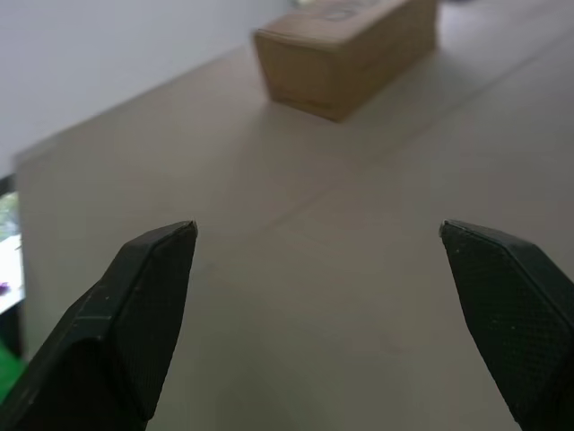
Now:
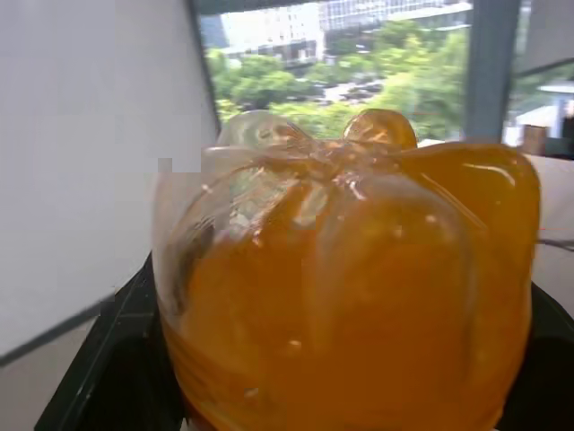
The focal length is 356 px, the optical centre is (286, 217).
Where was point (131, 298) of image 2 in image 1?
on the gripper
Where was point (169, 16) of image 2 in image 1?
out of view
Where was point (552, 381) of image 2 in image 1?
out of view
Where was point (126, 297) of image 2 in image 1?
on the gripper
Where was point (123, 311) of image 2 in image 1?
on the gripper
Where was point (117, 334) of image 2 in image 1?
on the gripper
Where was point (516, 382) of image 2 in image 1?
out of view
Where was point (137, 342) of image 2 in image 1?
on the gripper
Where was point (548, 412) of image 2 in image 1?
out of view
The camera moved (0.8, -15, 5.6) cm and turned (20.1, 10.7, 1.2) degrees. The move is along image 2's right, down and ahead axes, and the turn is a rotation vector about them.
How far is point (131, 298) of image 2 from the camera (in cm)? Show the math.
Match in image 1: it moves with the camera, so can't triangulate
Estimated depth ≈ 6.5 cm
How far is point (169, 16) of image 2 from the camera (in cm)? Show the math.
Match in image 1: out of view, so can't triangulate
Estimated depth ≈ 72.1 cm
